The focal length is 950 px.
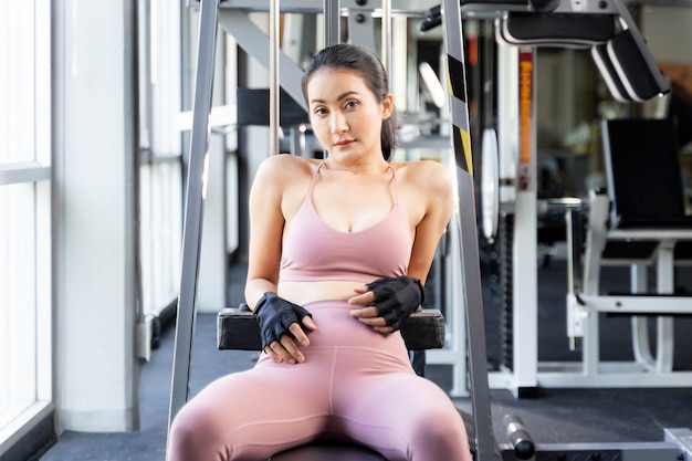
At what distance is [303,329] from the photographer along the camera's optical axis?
1580 mm

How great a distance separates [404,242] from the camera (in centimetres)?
171

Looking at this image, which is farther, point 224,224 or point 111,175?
point 224,224

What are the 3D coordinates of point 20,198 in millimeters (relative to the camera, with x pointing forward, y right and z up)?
(3010, -1027, 101)

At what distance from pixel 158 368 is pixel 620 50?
2398 millimetres

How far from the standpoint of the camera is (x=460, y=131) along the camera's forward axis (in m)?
1.75

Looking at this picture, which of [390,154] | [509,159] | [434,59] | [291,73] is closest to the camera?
[390,154]

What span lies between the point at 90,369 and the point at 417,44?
9677 mm

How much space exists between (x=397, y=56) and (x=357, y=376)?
358cm

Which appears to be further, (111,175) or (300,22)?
(300,22)

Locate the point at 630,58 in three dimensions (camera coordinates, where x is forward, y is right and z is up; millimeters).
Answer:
(3344, 998, 604)

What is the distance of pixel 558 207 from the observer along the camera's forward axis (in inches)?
161

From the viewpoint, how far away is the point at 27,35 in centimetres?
305

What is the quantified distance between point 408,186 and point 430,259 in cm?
15

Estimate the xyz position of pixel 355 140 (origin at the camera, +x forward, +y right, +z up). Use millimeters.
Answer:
(1771, 17, 166)

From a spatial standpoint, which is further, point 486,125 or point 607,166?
point 486,125

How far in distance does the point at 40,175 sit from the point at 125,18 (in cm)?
60

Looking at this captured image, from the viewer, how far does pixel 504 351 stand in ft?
13.7

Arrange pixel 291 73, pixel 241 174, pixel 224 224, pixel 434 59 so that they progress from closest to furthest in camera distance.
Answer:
pixel 291 73 < pixel 224 224 < pixel 241 174 < pixel 434 59

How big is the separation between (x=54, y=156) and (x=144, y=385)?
1.21 m

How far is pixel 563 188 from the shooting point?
8625 mm

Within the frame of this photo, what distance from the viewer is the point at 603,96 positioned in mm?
13031

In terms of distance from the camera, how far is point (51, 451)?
3012mm
